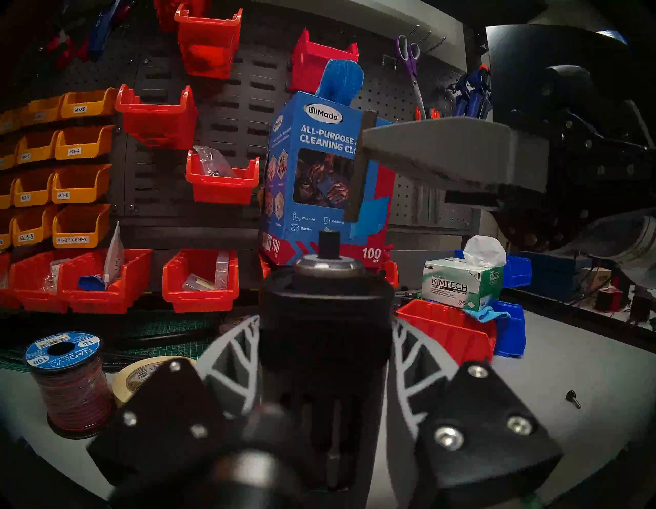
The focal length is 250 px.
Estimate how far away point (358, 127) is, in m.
0.352
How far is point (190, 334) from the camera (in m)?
0.423
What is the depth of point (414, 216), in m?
0.669
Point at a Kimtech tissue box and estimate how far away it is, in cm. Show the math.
Pixel: (454, 281)
Opposite edges: (422, 276), (500, 291)
Size in the image = sqrt((500 - 422)**2 + (291 - 276)**2) = 79 px
Physical size ~ 15.7 cm
Depth = focal length * physical size / size in the image = 250 * 15.7 / 79 = 49.7 cm
